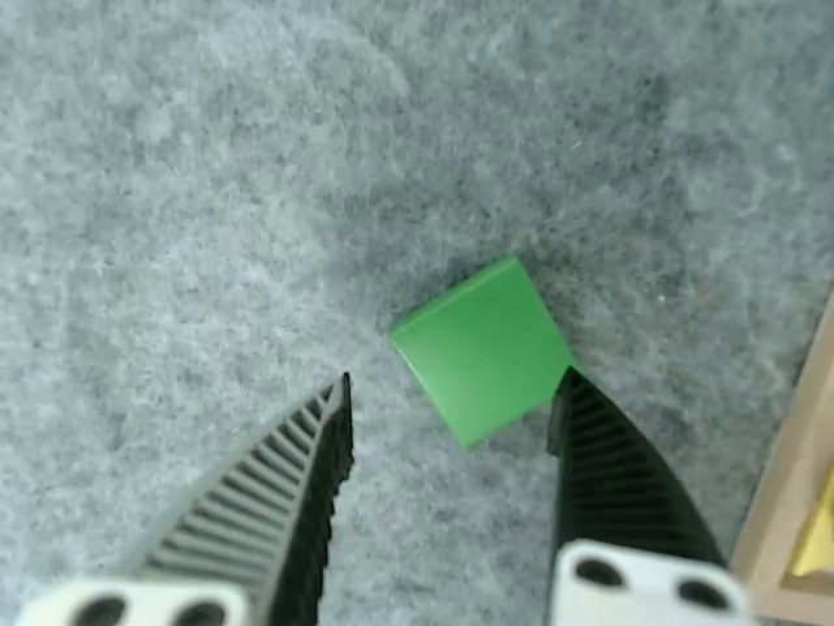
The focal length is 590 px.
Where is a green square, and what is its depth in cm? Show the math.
Pixel: (485, 348)
Endpoints: (426, 390), (549, 314)
Span in pixels = sqrt((549 - 426)**2 + (390 - 314)**2) = 145 px
True span ~ 3.5 cm
Distance from the camera = focal length * true span / span in pixels = 590 * 3.5 / 145 = 14.2 cm
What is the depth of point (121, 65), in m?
0.131
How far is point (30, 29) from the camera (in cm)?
12.8
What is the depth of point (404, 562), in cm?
16.5
